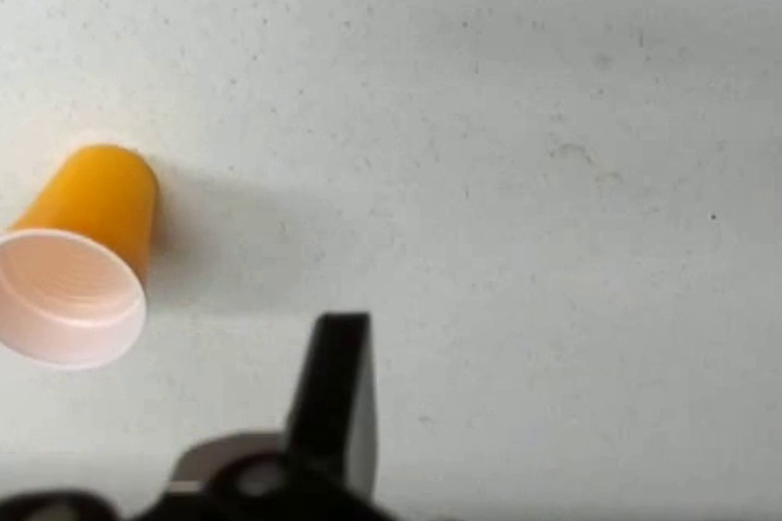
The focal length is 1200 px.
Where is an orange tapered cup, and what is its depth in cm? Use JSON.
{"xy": [61, 269], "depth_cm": 66.0}
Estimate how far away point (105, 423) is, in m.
0.821
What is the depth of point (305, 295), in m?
0.765
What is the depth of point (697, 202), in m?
0.732
